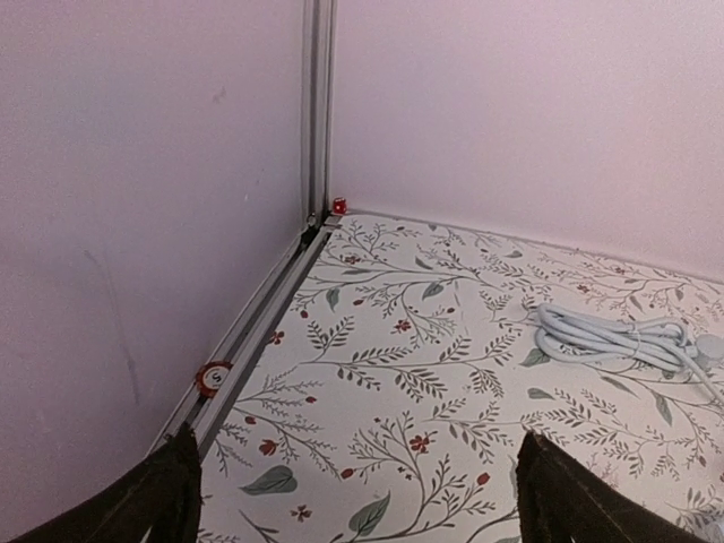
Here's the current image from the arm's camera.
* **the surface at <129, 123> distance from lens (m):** 0.187
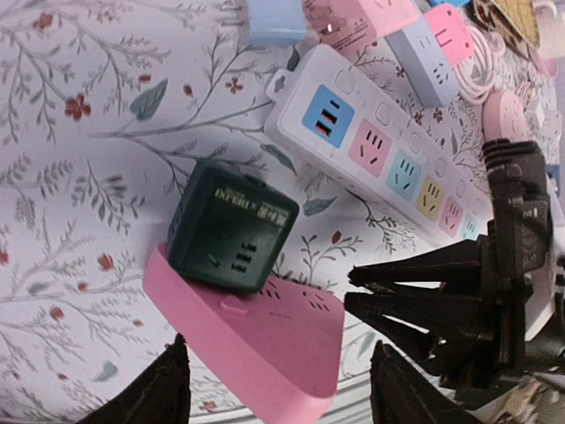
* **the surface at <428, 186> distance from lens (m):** 0.245
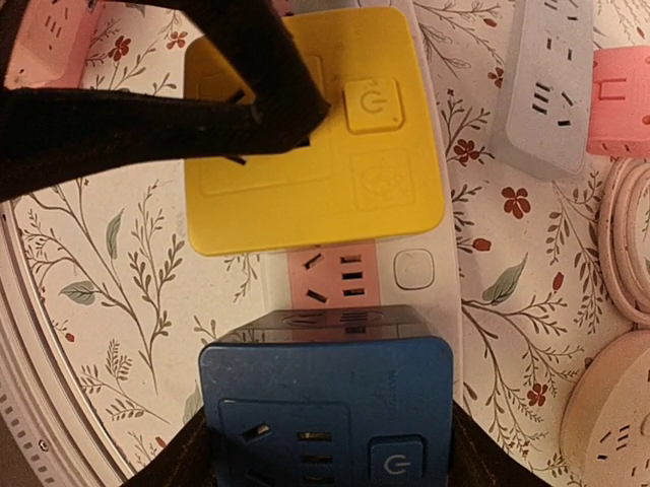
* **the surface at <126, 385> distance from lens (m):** 0.169
